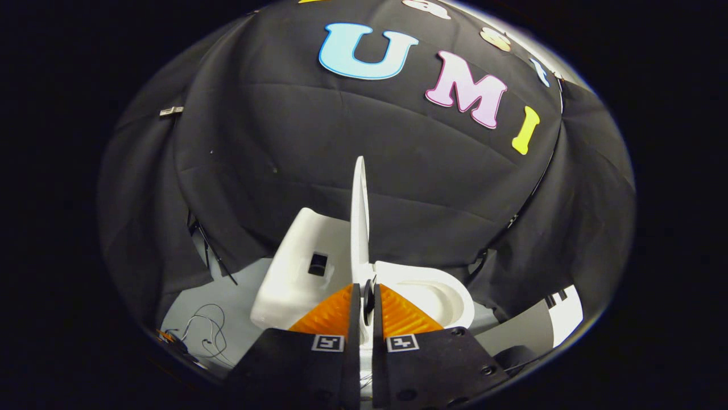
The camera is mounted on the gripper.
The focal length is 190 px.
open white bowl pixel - x=438, y=296
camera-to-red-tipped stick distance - not in the image
